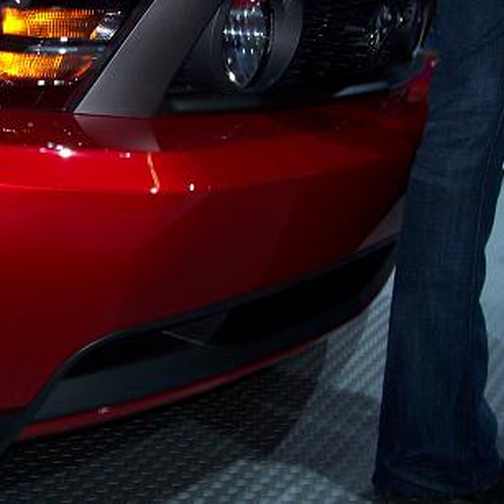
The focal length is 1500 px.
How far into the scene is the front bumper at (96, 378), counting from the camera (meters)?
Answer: Depth: 1.877 meters.
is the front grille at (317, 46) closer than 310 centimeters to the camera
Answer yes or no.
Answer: Yes
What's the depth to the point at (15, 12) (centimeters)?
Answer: That's 183.2 centimeters.
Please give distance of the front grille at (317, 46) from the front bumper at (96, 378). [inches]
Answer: Approximately 22.4 inches.
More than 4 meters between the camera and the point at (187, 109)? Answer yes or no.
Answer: No
